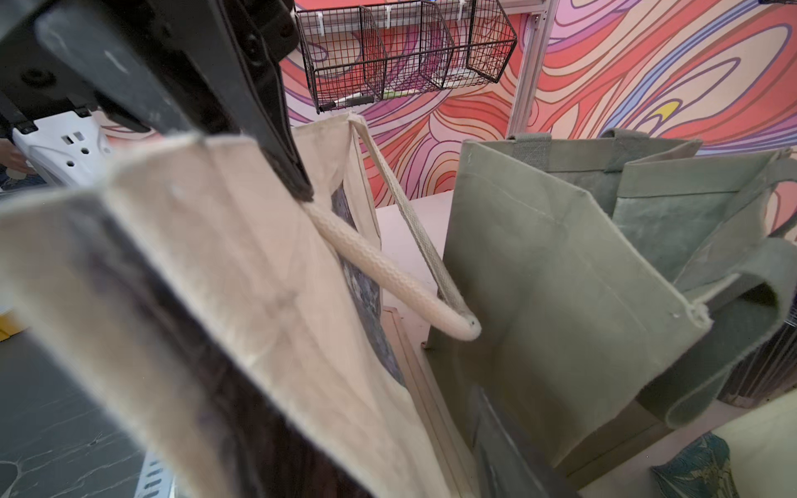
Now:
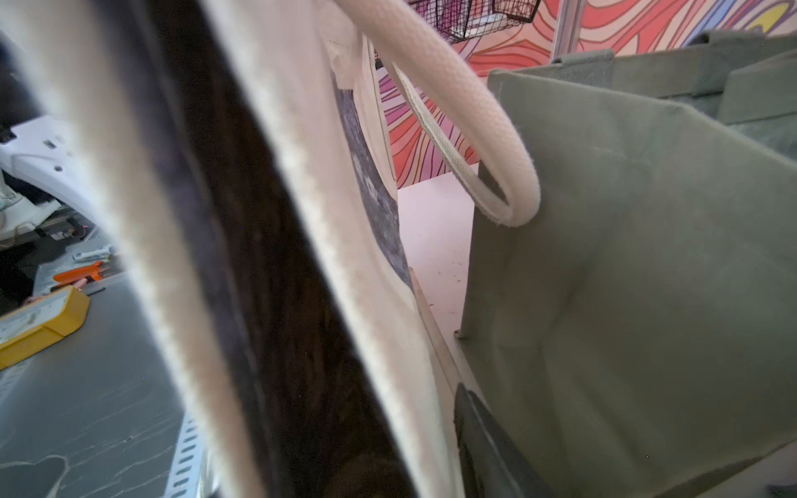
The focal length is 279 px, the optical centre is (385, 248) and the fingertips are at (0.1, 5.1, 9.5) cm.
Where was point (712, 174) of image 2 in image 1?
[596, 243]
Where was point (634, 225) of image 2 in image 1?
[553, 270]
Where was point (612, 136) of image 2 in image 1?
[545, 204]
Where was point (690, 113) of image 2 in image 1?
[589, 198]
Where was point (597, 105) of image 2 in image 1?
[536, 180]
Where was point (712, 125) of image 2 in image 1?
[599, 211]
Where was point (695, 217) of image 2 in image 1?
[588, 267]
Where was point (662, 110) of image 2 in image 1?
[575, 192]
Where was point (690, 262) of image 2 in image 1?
[581, 298]
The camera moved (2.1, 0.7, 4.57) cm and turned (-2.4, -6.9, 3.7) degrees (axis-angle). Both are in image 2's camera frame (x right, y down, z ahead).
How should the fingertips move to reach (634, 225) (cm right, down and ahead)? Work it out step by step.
In image 1: (553, 270)
Lens distortion: small
Without the rotation = (553, 270) rotated by (2.4, 6.9, -3.7) degrees = (603, 247)
Disparity in x = 603 - 634 = -31 px
Pixels from centre = 603 - 385 = 218 px
Depth = (focal length * move right - pixels from centre * move ahead) / disparity = (279 * 2.1 - 218 * 4.57) / (-31) = (585.9 - 996.26) / (-31) = -410.36 / (-31) = 13.2 cm
Right of the camera = (x - centre x) * depth / focal length = (634 - 385) * 13.2 / 279 = 11.8 cm
Down from the camera = (y - centre y) * depth / focal length = (225 - 248) * 13.2 / 279 = -1.1 cm
From the fingertips = (right, down, depth) - fingertips = (11.8, -1.1, 13.2) - (0.1, 5.1, 9.5) = (11.7, -6.2, 3.7) cm
Between the fingers? no
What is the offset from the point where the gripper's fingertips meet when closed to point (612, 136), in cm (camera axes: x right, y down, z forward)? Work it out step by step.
In image 1: (545, 204)
Lens distortion: small
Without the rotation = (545, 204) rotated by (2.4, 6.9, -3.7) degrees = (591, 175)
Disparity in y = 175 - 136 = 39 px
Pixels from centre = 175 - 248 = -73 px
Depth = (focal length * move down - pixels from centre * move ahead) / disparity = (279 * 0.7 - (-73) * 4.57) / 39 = (195.3 - (-333.61)) / 39 = 528.91 / 39 = 13.6 cm
Right of the camera: about 11.1 cm
Down from the camera: about -5.1 cm
From the fingertips = (right, down, depth) - fingertips = (11.1, -5.1, 13.6) - (0.1, 5.1, 9.5) = (11.0, -10.2, 4.1) cm
Between the fingers? no
